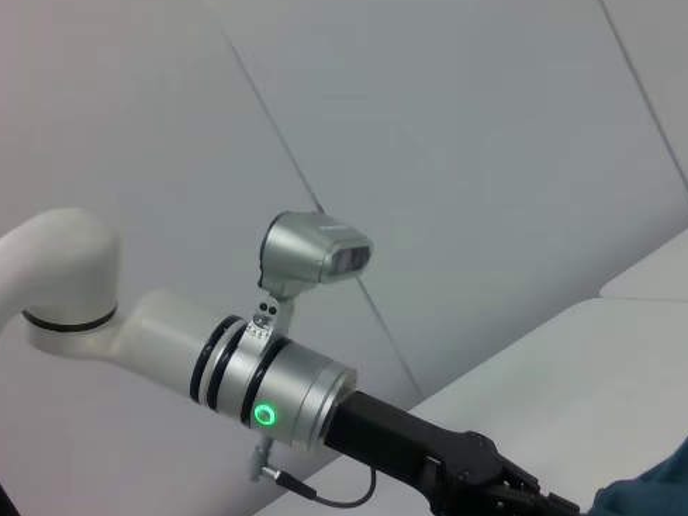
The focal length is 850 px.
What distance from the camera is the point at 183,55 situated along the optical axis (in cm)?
86.5

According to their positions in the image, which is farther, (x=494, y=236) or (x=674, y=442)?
(x=494, y=236)

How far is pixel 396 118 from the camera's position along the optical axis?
3.027 feet

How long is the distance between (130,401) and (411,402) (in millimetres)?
300

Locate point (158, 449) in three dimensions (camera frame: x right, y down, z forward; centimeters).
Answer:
(-19.1, 19.7, 89.1)

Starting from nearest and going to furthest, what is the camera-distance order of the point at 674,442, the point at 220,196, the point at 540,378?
1. the point at 674,442
2. the point at 540,378
3. the point at 220,196

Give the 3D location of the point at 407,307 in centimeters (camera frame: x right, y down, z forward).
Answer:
(7.0, 5.5, 94.5)

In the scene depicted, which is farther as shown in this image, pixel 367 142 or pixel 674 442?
pixel 367 142

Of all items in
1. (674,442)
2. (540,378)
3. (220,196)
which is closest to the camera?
(674,442)

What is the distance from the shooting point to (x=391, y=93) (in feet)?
3.014

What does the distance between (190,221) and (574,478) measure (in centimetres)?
47.7

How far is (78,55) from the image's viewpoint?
842 millimetres

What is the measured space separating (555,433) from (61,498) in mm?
505

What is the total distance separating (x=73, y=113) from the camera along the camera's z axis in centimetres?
84.7

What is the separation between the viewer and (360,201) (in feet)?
3.034

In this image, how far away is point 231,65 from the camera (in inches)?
34.49

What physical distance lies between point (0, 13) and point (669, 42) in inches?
28.05

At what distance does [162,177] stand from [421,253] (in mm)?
289

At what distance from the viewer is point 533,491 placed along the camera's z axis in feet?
1.643

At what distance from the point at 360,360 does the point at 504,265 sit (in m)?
0.196

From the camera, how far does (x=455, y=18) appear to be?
36.37 inches

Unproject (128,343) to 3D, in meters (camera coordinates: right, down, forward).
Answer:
(-0.138, 0.055, 0.556)

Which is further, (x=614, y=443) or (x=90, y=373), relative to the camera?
(x=90, y=373)
